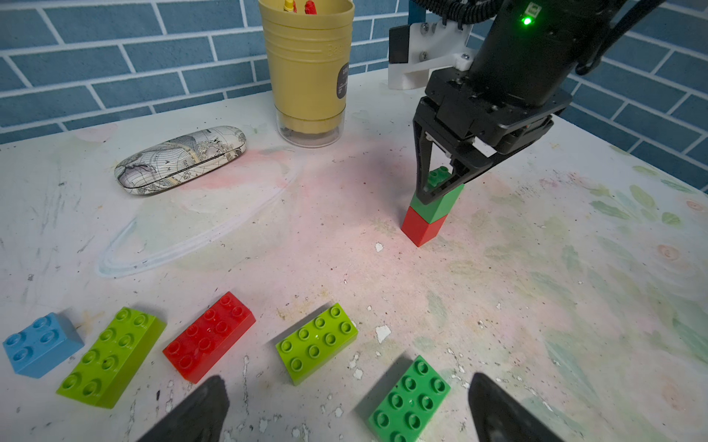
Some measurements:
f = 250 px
Input: If the image were flipped horizontally, which would be further left, the loose bricks or the long green brick at 408,402?
Output: the long green brick
Input: Using column numbers that increase to the right, is the column of the loose bricks the bigger number compared with the long green brick at 408,402?
Output: no
